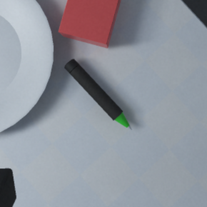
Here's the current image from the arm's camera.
In camera coordinates, the marker at x=96, y=92 has a depth of 30.4 cm.
As the crow flies, the block at x=90, y=11 to the marker at x=96, y=92 is 9.1 cm.
Relative to the camera, point x=158, y=55 sits at a depth of 31.3 cm.
The distance from the camera to point x=163, y=90 is 31.5 cm.
